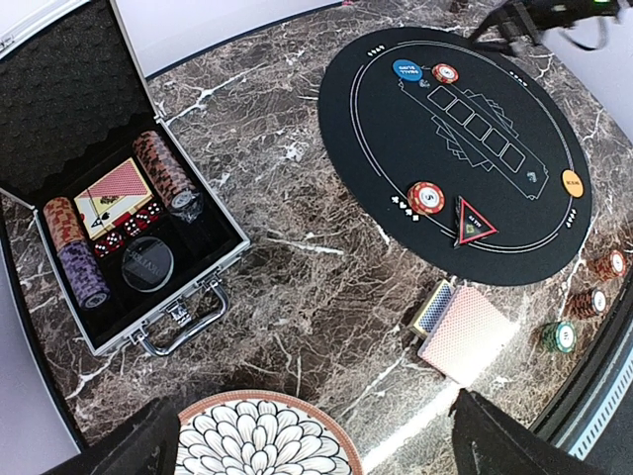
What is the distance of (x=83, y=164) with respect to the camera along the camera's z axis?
343 mm

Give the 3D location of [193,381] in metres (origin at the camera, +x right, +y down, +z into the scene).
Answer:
(-0.118, 0.147, 0.316)

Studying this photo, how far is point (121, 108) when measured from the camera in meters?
0.32

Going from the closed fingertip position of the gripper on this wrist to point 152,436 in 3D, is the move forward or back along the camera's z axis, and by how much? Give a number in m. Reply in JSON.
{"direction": "back", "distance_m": 0.018}

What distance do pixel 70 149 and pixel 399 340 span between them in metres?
0.43

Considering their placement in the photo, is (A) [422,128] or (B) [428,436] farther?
(A) [422,128]

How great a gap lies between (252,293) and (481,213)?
30.2 cm

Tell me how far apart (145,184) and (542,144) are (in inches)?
23.31

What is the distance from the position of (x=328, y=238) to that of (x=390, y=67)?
30.7 centimetres

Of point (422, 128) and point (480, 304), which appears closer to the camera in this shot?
point (480, 304)

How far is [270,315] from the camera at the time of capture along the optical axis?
0.35 metres

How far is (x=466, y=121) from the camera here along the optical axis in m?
0.45

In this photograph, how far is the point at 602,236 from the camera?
0.41 metres

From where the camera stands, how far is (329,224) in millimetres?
384

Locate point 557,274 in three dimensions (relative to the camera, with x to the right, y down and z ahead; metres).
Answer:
(0.347, 0.050, 0.383)

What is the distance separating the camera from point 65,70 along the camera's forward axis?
0.23 metres

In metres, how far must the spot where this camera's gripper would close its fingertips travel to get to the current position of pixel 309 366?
0.25

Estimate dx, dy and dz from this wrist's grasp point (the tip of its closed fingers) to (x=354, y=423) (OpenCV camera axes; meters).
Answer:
(0.046, 0.136, 0.220)

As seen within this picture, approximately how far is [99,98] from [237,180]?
0.19 metres

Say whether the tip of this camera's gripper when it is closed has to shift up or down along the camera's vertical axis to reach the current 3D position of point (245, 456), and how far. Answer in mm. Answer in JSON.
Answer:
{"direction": "down", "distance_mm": 162}

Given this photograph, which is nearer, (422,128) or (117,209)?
(117,209)

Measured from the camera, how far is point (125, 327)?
0.30 metres

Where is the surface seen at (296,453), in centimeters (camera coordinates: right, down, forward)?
(-1.1, 21.2, 28.9)

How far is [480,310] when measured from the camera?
1.060 feet

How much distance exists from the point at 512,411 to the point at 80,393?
504mm
